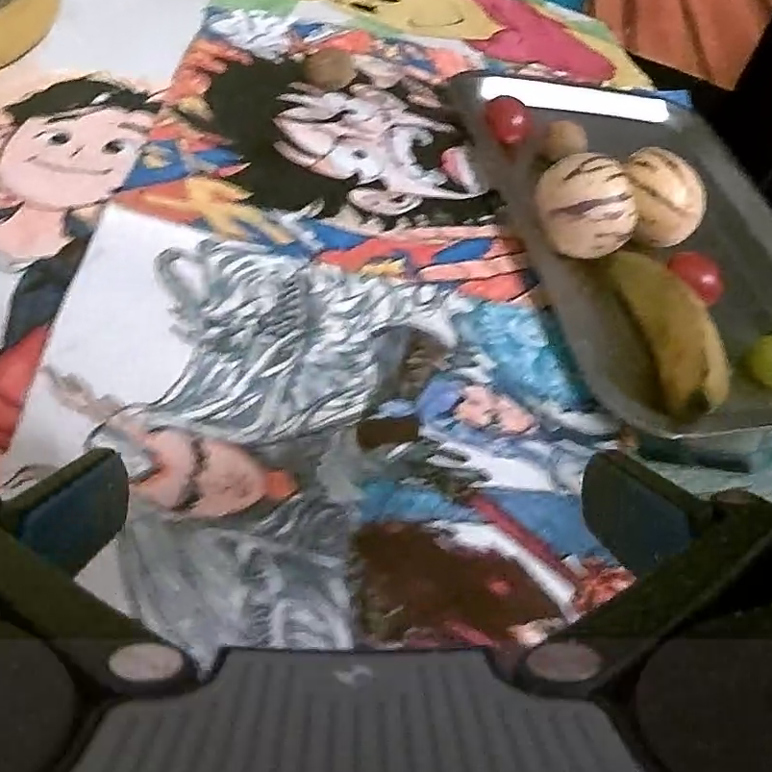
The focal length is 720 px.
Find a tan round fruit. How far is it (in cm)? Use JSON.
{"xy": [585, 204], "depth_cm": 32.0}
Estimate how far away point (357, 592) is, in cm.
18.4
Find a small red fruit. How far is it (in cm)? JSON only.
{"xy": [686, 264], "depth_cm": 32.7}
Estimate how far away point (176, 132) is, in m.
0.343
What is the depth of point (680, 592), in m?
0.068
